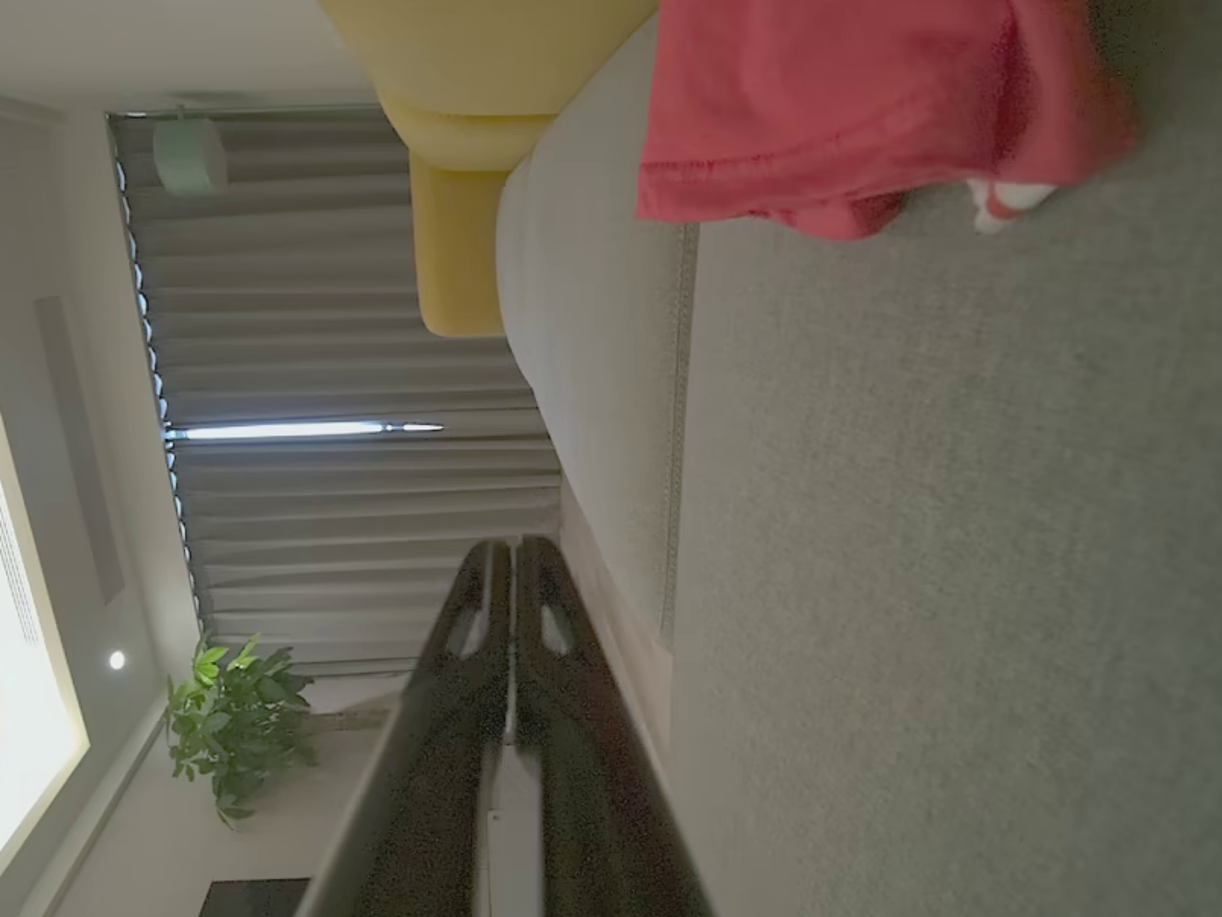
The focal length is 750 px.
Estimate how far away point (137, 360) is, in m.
3.63
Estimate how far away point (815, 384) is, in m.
0.23
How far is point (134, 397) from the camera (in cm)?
368.6
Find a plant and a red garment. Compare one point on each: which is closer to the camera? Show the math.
Plant: at (239, 705), depth ~ 336.7 cm
Red garment: at (879, 67), depth ~ 14.2 cm
Depths: 14.2 < 336.7
Answer: red garment
